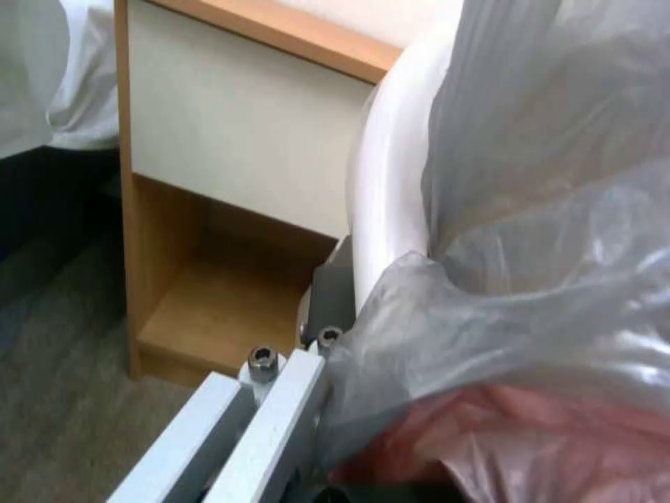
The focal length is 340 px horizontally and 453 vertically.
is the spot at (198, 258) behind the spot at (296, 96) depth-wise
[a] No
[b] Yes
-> b
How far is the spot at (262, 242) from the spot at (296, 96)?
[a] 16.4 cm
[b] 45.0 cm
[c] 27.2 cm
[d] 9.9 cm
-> b
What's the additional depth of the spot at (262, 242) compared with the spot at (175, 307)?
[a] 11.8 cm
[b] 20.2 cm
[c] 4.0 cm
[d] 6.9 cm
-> b
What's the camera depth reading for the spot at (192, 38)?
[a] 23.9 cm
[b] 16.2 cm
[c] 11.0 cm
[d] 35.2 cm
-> d
